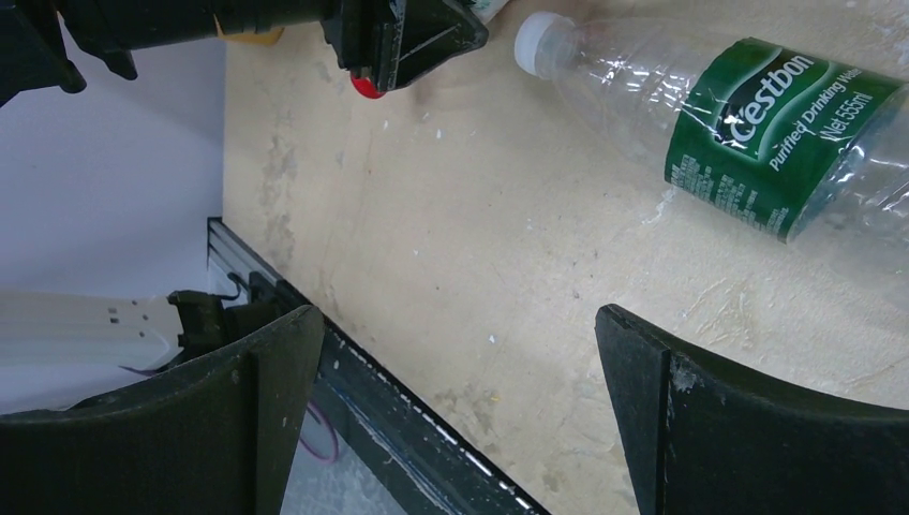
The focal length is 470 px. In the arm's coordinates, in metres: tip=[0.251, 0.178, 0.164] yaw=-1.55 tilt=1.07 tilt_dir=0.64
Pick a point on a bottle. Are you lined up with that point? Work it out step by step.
Bottle: at (768, 126)
Where the gripper would land if lowered straight down: (662, 273)
Gap right in the image ≈ 0.062 m
Gap up in the image ≈ 0.062 m
Image right, in the arm's axes = (cos(yaw), sin(yaw)) = (cos(-1.55), sin(-1.55)) = (0.021, -1.000)
Image up, in the arm's axes = (-sin(yaw), cos(yaw)) = (1.000, 0.021)
Move = gap right × image right + gap up × image up = 0.062 × (0.021, -1.000) + 0.062 × (1.000, 0.021) = (0.063, -0.061) m
New position = tip + move = (0.251, 0.178) + (0.063, -0.061) = (0.314, 0.117) m
Length of the move = √(0.063² + (-0.061)²) = 0.088 m
Lined up (within 0.02 m)? 0.088 ≥ 0.02, so no
